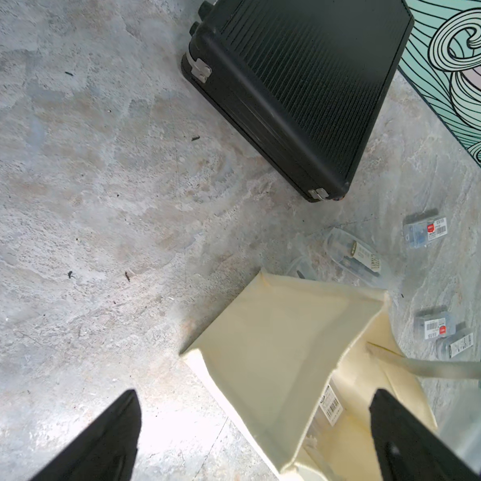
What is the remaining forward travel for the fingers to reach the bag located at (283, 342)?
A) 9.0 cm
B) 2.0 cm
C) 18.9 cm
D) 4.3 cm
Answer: A)
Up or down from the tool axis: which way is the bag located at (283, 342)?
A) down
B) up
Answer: A)
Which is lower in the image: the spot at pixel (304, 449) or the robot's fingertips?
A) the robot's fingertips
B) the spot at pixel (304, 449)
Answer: B)
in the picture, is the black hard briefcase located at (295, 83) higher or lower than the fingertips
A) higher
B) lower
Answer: A)
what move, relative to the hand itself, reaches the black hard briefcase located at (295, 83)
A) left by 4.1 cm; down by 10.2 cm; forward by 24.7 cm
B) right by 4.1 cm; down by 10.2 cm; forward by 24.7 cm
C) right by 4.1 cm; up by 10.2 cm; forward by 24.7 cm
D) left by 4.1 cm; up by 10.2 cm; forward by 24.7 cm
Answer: C)
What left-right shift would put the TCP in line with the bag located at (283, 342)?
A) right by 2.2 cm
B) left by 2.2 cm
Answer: A)
